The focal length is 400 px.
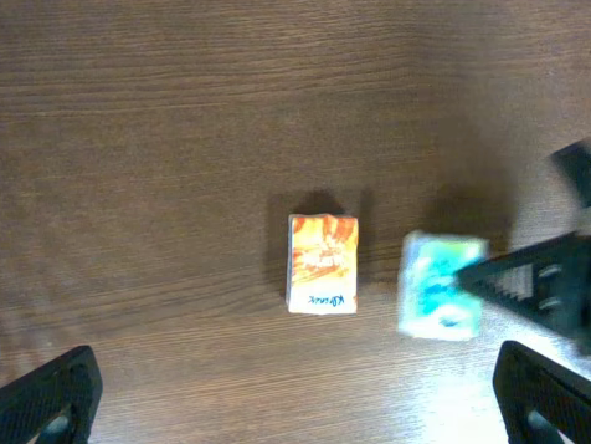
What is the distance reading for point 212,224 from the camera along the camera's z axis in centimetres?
33.0

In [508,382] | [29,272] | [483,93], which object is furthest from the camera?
[483,93]

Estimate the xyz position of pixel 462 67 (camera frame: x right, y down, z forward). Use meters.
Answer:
(0.143, -0.132, 0.342)

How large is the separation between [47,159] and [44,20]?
107 millimetres

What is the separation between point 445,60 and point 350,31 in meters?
0.08

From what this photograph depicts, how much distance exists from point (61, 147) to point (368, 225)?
0.834 feet

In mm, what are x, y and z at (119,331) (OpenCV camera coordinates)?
(-142, 89, 327)

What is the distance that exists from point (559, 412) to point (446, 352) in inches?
11.95

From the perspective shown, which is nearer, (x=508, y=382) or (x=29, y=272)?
(x=508, y=382)

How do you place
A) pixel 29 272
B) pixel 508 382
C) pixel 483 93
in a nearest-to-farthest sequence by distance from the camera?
pixel 508 382
pixel 29 272
pixel 483 93

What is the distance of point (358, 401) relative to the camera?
346 mm

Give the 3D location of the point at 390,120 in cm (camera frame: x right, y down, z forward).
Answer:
(8.0, -8.6, 33.9)

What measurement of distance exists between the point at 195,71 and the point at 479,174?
25.4 cm

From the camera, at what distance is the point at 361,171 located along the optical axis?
1.110 ft

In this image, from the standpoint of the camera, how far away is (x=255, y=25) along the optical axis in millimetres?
326

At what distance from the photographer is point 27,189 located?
0.32 meters

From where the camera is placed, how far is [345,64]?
13.13 inches

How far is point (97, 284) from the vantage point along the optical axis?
12.76 inches

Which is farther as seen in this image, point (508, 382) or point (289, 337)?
point (289, 337)

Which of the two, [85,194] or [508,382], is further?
[85,194]

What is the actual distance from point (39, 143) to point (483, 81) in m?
0.37

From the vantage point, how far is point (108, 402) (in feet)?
1.08

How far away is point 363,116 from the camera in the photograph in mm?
336
